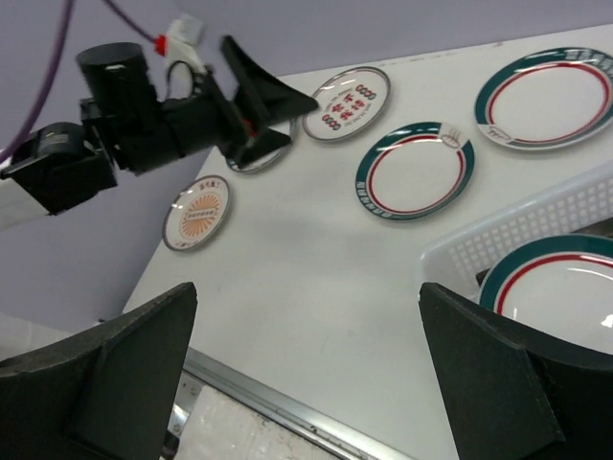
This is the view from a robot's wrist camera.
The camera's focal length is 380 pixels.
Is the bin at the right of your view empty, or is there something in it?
There's a plate in it
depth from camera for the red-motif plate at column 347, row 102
Around 79.5 centimetres
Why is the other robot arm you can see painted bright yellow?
The other robot arm isn't yellow; it's mostly black.
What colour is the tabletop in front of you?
White
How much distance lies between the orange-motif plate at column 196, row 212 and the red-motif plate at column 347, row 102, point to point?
Around 41.7 centimetres
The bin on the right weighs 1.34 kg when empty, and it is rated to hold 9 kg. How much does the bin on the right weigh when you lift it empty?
The bin weighs 1.34 kg when empty.
